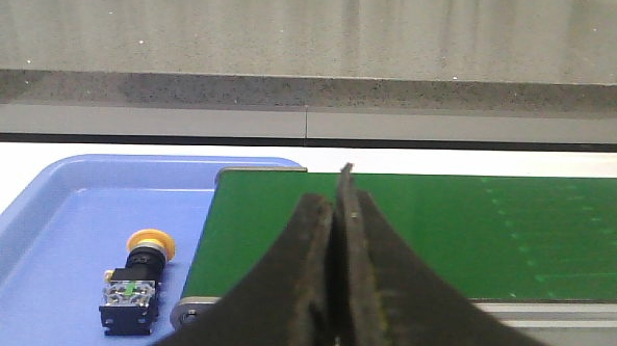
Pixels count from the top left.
With respect to the green conveyor belt located at 510,239, is the blue tray located at 66,229 on the right or the left as seen in the photo?
left

Would a 0.16 m advance of the gripper leave its fingertips short of the spot where they're even with the blue tray located at 66,229? (Y/N)
Y

